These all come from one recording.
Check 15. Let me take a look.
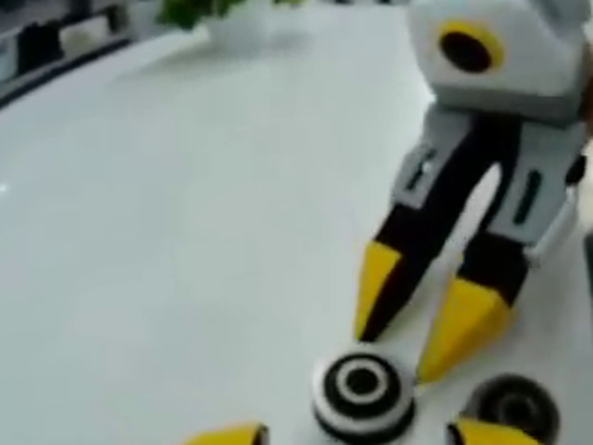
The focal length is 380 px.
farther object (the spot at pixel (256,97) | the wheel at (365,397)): spot at pixel (256,97)
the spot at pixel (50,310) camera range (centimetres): 20.9
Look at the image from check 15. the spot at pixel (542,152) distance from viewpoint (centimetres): 13.5
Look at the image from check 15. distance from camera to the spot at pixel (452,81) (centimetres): 15.2
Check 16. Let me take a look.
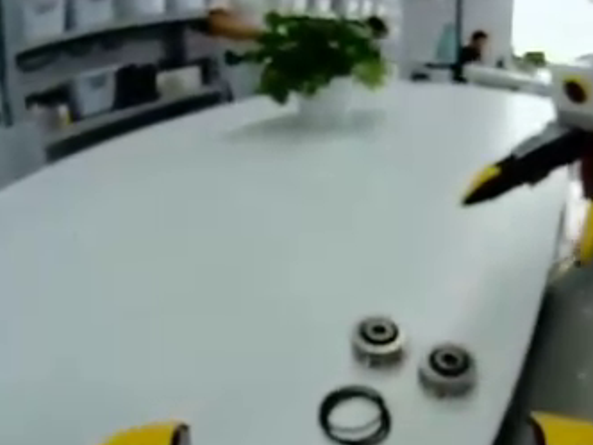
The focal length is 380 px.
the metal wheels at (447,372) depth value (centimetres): 23.1
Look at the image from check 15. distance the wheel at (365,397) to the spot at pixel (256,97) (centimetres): 42.3
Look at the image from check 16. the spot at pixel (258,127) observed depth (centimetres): 97.8
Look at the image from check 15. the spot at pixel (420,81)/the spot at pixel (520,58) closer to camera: spot at pixel (520,58)
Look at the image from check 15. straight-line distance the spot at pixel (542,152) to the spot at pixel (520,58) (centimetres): 4.3
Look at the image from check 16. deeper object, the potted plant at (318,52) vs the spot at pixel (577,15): spot at pixel (577,15)
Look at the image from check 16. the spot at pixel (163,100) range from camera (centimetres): 216.1
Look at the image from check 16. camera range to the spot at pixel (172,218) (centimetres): 53.1
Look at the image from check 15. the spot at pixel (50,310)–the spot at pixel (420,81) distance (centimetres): 52.4
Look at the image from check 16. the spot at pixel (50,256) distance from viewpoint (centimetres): 47.3
